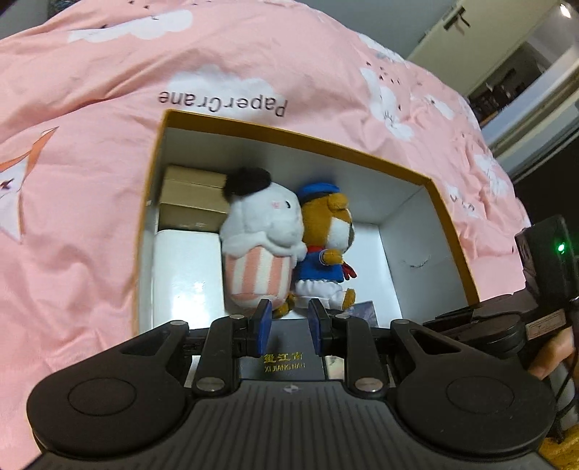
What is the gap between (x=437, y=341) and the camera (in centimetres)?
7.6

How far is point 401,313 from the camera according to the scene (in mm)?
322

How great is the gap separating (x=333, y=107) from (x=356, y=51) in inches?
9.20

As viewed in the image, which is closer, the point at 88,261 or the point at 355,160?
the point at 88,261

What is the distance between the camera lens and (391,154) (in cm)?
37.6

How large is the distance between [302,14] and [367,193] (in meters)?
0.382

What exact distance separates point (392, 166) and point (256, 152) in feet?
0.469

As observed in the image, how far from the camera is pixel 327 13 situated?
128.4 centimetres

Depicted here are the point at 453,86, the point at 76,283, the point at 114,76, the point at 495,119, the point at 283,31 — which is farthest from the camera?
the point at 495,119

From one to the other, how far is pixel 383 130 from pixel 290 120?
15.3cm

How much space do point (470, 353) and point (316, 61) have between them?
403 millimetres

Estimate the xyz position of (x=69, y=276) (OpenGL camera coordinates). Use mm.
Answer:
(-177, -28, -161)

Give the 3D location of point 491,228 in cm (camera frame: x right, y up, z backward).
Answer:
(43.4, 2.9, -46.4)

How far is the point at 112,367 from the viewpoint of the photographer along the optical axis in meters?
0.057

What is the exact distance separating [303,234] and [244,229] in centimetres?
5.5

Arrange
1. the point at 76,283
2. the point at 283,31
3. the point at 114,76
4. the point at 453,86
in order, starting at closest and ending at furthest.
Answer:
the point at 76,283 → the point at 114,76 → the point at 283,31 → the point at 453,86

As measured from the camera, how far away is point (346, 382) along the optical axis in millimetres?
61

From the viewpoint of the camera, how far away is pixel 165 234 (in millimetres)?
210

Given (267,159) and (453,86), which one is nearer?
(267,159)

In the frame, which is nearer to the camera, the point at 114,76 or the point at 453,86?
the point at 114,76

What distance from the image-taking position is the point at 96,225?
0.612 ft

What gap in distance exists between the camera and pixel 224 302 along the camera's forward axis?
21.9cm

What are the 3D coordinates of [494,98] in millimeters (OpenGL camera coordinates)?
(3274, 2305, -2927)
